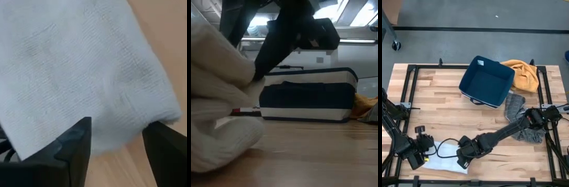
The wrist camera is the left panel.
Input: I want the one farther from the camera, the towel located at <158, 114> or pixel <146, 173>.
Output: pixel <146, 173>
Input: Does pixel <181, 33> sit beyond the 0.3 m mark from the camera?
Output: no
